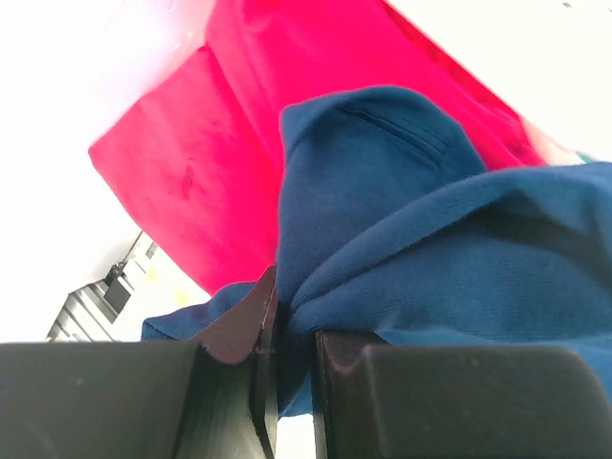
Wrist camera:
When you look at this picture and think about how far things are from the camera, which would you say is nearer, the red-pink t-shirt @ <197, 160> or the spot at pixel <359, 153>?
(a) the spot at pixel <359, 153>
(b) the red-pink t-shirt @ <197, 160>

a

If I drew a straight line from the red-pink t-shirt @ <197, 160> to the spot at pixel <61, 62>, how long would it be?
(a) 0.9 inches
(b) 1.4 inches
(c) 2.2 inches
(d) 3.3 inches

d

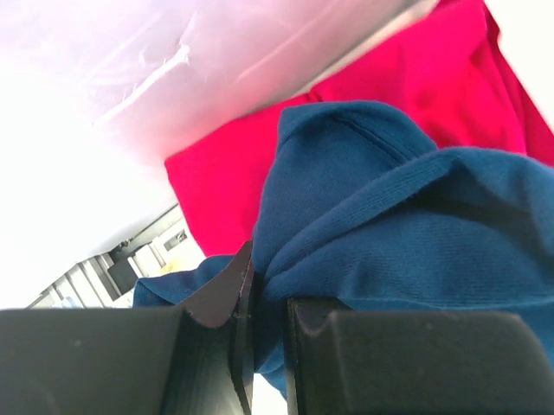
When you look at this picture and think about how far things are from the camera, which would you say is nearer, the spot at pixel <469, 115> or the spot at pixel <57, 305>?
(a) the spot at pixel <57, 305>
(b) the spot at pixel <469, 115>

b

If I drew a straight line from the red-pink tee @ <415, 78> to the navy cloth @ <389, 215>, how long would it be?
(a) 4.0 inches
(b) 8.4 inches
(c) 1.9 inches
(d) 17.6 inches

a

